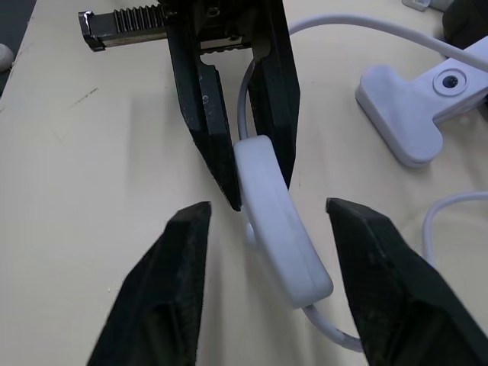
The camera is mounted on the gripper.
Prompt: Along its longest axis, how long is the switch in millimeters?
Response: 55

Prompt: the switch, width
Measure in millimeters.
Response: 18

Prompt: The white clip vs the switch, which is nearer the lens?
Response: switch

